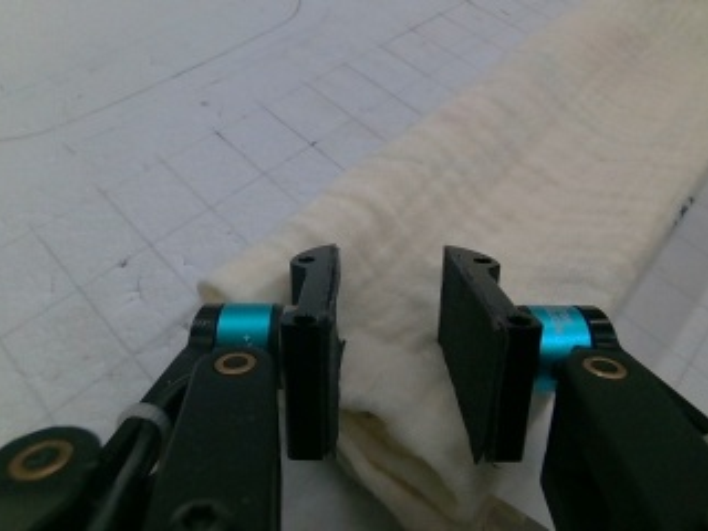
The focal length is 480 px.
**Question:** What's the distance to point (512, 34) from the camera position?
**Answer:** ~20.5 cm

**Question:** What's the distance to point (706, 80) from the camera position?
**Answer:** ~18.7 cm

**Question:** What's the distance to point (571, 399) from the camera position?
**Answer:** ~6.6 cm

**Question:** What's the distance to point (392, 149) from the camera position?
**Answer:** ~13.7 cm

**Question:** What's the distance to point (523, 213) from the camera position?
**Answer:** ~13.2 cm

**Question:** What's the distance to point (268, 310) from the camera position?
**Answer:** ~8.2 cm

